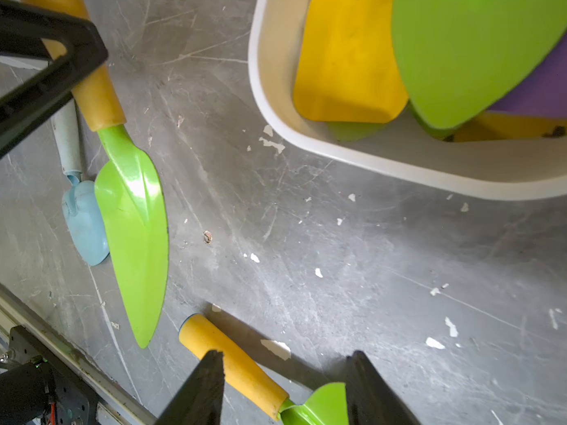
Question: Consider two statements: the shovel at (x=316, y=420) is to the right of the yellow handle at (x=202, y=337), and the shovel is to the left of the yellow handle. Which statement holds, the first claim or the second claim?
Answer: The first claim

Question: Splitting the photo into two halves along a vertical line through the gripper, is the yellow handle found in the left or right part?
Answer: Left

